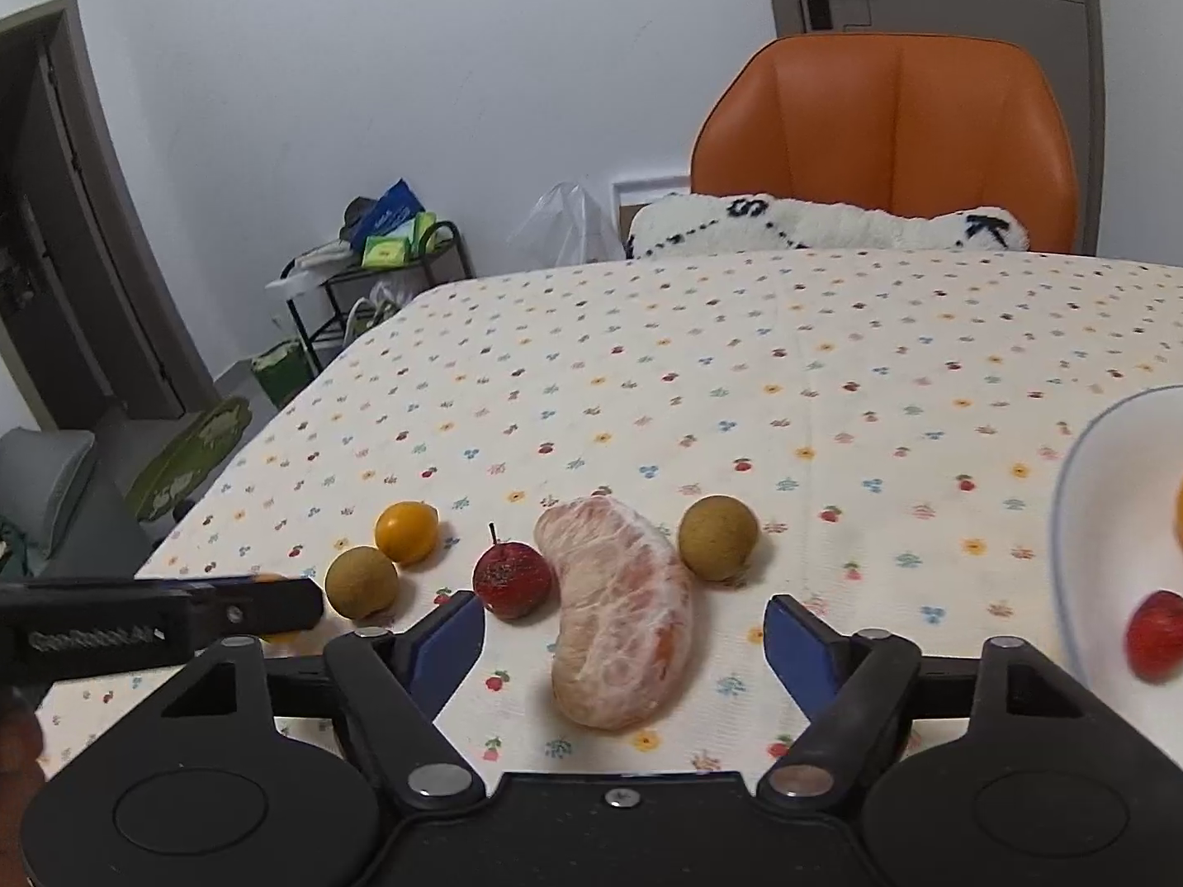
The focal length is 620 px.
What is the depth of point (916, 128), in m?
0.587
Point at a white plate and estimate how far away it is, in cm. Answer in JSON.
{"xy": [1115, 549], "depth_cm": 14.4}
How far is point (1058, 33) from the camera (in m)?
0.966
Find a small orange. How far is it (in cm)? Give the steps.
Location: (409, 527)
Opposite edges: (406, 501), (406, 565)
Span in the image = 565 - 501 = 64 px
Actual span ~ 2.4 cm
Distance from the camera = focal length * actual span / span in the image = 620 * 2.4 / 64 = 23.2 cm
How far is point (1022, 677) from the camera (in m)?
0.073
